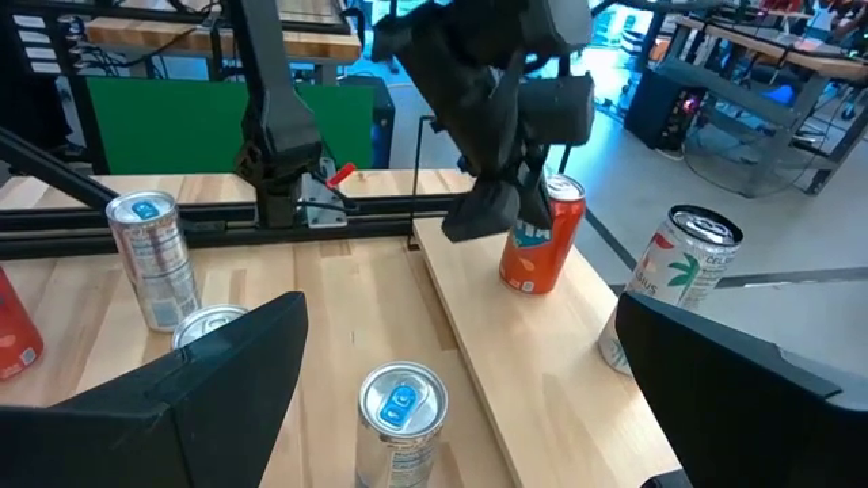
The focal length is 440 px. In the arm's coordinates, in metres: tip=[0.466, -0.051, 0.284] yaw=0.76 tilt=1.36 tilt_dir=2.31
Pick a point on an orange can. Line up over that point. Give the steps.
Orange can: at (537, 246)
Where the gripper would land: below the image
Offset right in the image ≈ 0.110 m
Offset up in the image ≈ 0.283 m
Image right, in the arm's axes = (cos(yaw), sin(yaw)) = (cos(0.76), sin(0.76)) = (0.725, 0.689)
Image up, in the arm's axes = (-sin(yaw), cos(yaw)) = (-0.689, 0.725)
Move = offset right × image right + offset up × image up = 0.110 × (0.725, 0.689) + 0.283 × (-0.689, 0.725) = (-0.115, 0.281) m
Target = tip + move = (0.466, -0.051) + (-0.115, 0.281) = (0.351, 0.230) m
Distance to move = √((-0.115)² + 0.281²) = 0.304 m
Lined up before moving (within 0.02 m)? 0.304 ≥ 0.02, so no
